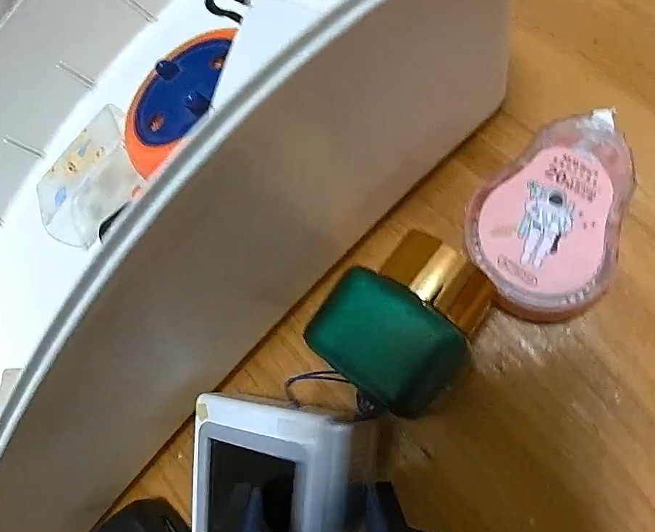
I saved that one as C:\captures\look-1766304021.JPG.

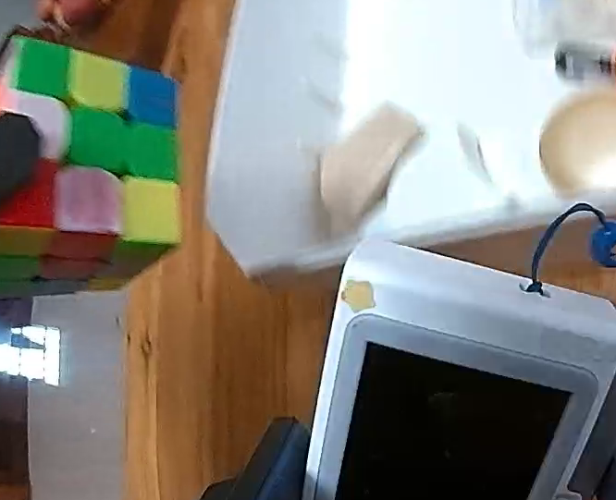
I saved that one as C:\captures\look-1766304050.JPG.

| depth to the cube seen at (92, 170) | 162 millimeters |
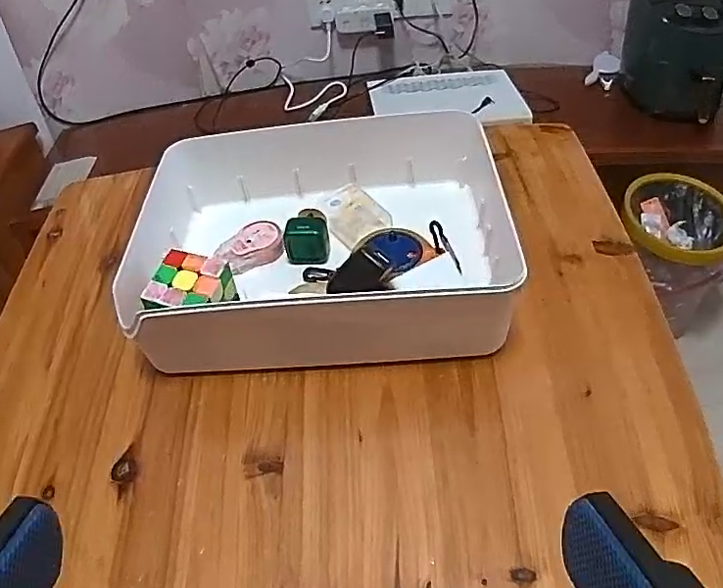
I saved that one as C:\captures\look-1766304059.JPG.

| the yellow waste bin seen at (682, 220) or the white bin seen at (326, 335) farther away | The yellow waste bin |
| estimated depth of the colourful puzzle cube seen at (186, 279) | 446 millimeters |
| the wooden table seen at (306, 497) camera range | 398 millimeters |
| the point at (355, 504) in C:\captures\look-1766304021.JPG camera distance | 106 millimeters |
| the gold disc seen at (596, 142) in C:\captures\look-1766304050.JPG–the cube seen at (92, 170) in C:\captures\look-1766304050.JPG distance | 191 millimeters |
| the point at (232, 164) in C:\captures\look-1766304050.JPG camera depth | 272 millimeters |
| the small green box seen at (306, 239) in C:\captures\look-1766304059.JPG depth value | 536 millimeters |
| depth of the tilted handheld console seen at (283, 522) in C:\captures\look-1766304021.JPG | 102 millimeters |
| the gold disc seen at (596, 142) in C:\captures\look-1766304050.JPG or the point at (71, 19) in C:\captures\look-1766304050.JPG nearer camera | The gold disc seen at (596, 142) in C:\captures\look-1766304050.JPG |
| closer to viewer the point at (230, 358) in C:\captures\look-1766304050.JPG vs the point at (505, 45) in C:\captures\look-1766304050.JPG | The point at (505, 45) in C:\captures\look-1766304050.JPG |
